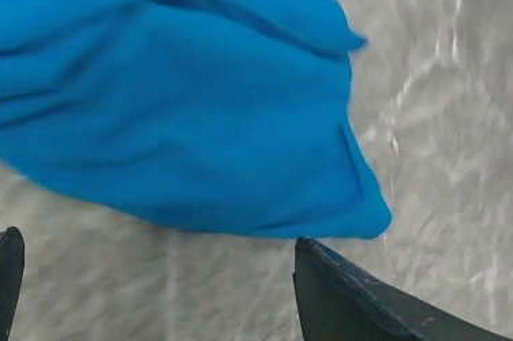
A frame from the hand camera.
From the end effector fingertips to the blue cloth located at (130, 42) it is 12.3 cm.
